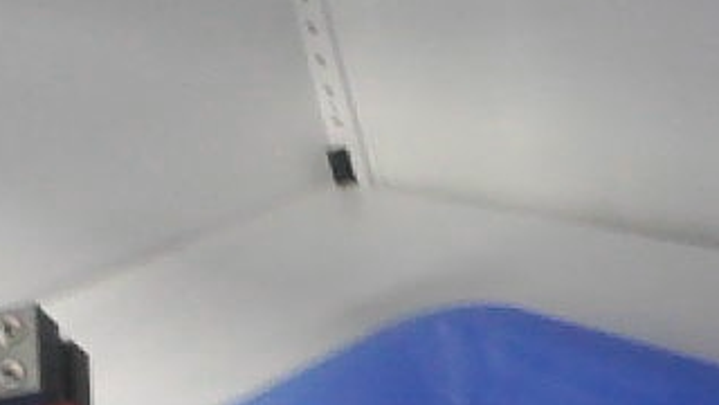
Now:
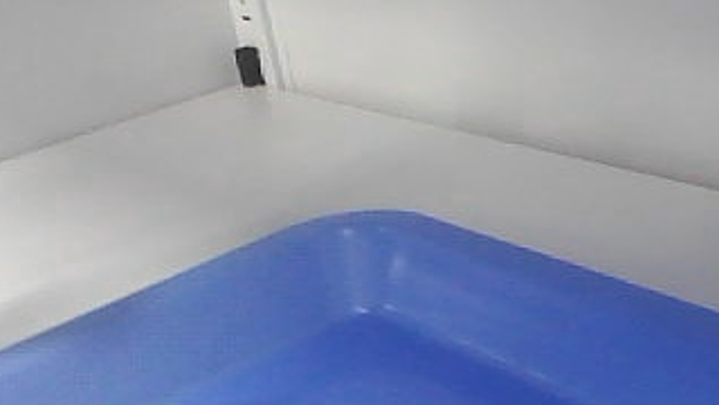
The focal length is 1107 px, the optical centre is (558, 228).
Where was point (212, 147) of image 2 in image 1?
[312, 248]
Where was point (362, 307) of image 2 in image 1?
[462, 400]
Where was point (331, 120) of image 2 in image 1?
[421, 214]
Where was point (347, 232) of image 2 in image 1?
[443, 329]
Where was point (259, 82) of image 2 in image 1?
[351, 181]
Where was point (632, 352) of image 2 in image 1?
out of view
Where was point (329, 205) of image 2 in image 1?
[423, 299]
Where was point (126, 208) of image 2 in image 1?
[237, 313]
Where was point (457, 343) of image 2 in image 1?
out of view
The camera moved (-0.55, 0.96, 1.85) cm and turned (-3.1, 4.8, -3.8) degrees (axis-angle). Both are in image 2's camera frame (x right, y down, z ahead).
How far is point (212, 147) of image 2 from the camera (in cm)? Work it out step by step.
Match in image 1: (312, 248)
Lens distortion: small
Without the rotation = (312, 248) rotated by (3.1, -4.8, 3.8) degrees = (214, 168)
Parallax in y = 168 - 147 = 21 px
Pixels from centre = 168 - 228 = -60 px
Depth = (focal length * move down - pixels from centre * move ahead) / parallax = (1107 * 0.96 - (-60) * 1.85) / 21 = (1062.72 - (-111)) / 21 = 1173.72 / 21 = 55.9 cm
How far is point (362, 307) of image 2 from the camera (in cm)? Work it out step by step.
Match in image 1: (462, 400)
Lens distortion: small
Without the rotation = (462, 400) rotated by (3.1, -4.8, 3.8) degrees = (359, 331)
Parallax in y = 331 - 307 = 24 px
Pixels from centre = 331 - 228 = 103 px
Depth = (focal length * move down - pixels from centre * move ahead) / parallax = (1107 * 0.96 - 103 * 1.85) / 24 = (1062.72 - 190.55) / 24 = 872.17 / 24 = 36.3 cm
